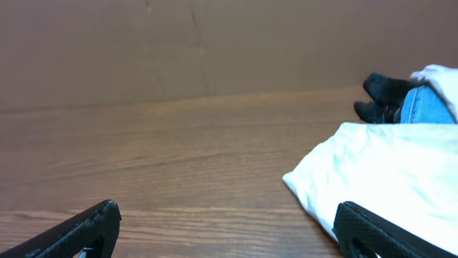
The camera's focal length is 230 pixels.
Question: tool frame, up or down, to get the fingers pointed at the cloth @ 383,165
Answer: down

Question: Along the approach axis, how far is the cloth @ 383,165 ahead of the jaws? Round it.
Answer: 7 in

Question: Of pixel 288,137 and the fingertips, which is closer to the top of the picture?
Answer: pixel 288,137

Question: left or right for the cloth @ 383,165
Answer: right

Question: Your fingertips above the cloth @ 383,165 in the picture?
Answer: no

